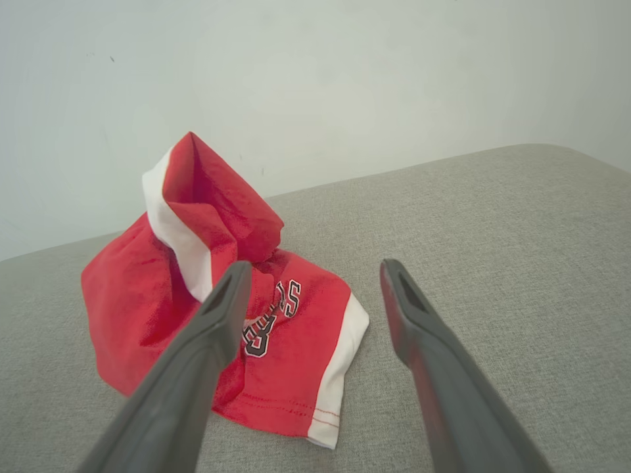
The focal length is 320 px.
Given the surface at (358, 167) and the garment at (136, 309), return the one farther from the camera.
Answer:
I'd go with the surface at (358, 167).
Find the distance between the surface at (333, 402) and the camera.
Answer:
Roughly 7.0 inches.
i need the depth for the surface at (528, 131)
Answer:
23.0 inches or so.
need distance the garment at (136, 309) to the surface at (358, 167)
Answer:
Best guess: 20.3 inches.
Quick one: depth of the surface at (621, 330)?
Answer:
About 6.9 inches.
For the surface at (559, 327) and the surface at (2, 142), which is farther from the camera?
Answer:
The surface at (2, 142) is the farther one.
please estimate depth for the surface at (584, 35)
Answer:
Roughly 20.1 inches from the viewpoint.
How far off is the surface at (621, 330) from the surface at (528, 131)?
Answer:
I'd say 20.7 inches.
